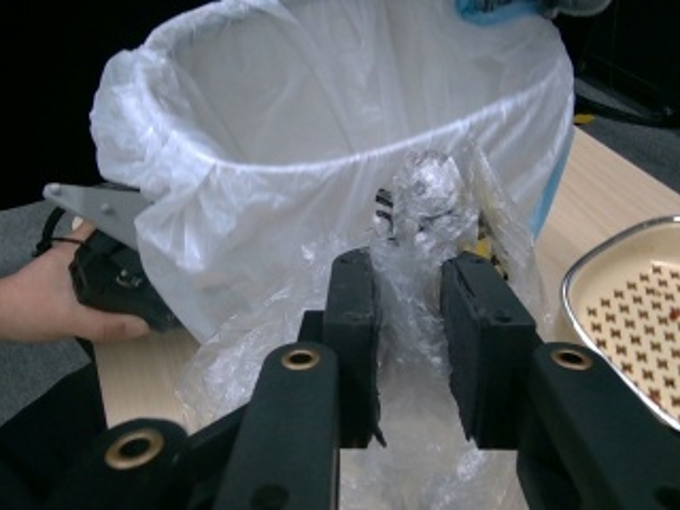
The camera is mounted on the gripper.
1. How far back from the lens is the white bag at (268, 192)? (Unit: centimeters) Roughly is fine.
approx. 18 cm
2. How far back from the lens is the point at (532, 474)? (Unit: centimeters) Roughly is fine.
approx. 7 cm
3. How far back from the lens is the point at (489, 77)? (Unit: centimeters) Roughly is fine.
approx. 26 cm
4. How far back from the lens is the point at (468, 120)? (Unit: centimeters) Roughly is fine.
approx. 19 cm
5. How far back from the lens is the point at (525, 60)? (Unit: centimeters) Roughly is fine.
approx. 23 cm
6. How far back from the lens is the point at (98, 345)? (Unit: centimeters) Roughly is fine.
approx. 41 cm
